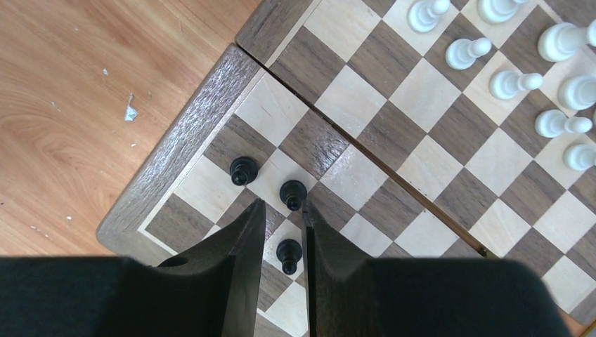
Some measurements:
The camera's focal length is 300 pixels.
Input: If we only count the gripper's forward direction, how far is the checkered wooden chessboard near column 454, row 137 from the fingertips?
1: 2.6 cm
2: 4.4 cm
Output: 2: 4.4 cm
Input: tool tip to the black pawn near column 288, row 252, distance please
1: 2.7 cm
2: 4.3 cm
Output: 2: 4.3 cm
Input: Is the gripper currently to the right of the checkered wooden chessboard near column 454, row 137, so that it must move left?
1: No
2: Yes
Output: 1: No
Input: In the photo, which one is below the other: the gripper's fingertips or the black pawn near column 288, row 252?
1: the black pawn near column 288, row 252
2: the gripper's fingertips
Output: 1: the black pawn near column 288, row 252
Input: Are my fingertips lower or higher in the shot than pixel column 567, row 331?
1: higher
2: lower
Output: 1: higher
